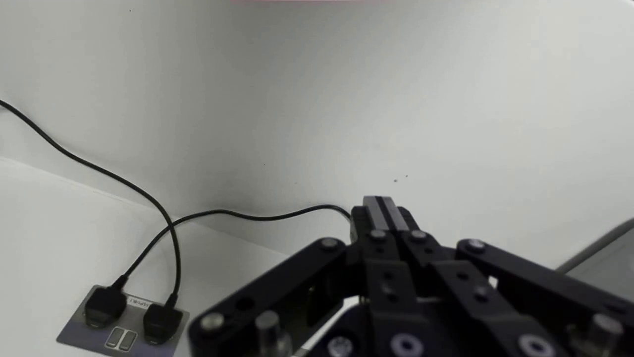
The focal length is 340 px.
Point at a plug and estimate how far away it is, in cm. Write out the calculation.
Pixel: (161, 318)
Opposite edges: (154, 303), (170, 338)
Span in pixels = √((170 − 154)² + (338 − 303)²) = 38 px
Physical span ≈ 5.4 cm
Depth = focal length × physical span ÷ span in pixels = 340 × 5.4 ÷ 38 = 48.3 cm
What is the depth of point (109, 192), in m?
0.615
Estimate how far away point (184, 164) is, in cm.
55.4
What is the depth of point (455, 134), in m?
0.468
